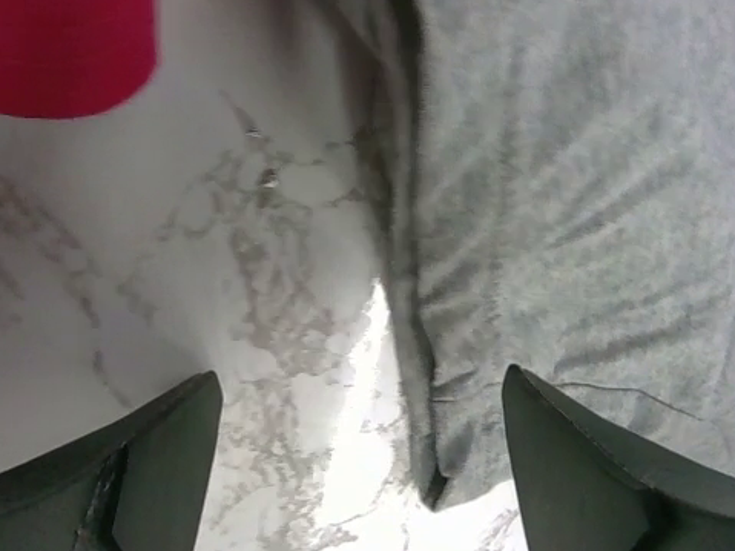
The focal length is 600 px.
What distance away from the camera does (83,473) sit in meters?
0.082

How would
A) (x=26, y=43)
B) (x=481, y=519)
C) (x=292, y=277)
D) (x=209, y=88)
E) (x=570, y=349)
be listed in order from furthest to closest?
(x=481, y=519) → (x=570, y=349) → (x=292, y=277) → (x=209, y=88) → (x=26, y=43)

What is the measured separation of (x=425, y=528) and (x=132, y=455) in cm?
14.1

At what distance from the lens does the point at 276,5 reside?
0.142 m

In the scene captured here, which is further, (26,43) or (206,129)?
(206,129)

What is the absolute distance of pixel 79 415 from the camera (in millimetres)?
136

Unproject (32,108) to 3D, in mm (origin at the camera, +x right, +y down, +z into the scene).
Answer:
(-58, -29, 106)

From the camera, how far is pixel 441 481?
0.669 ft

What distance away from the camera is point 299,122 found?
15.1cm

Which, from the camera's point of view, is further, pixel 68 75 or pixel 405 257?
pixel 405 257

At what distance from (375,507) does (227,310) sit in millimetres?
86

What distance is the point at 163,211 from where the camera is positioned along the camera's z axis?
0.137 meters

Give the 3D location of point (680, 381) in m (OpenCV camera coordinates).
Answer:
(0.113, 0.038, 0.214)

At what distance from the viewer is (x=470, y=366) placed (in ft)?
0.644

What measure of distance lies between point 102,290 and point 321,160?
62mm

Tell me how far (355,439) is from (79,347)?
84mm

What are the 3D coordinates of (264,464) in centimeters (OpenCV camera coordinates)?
(-2.9, 5.3, 16.5)

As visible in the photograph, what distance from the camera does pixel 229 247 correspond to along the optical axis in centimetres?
14.7

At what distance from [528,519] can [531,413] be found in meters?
0.023

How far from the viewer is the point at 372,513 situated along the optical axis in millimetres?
190

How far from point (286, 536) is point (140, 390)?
0.066 meters

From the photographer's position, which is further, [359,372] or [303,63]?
[359,372]

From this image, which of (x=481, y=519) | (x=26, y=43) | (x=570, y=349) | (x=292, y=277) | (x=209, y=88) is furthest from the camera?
(x=481, y=519)
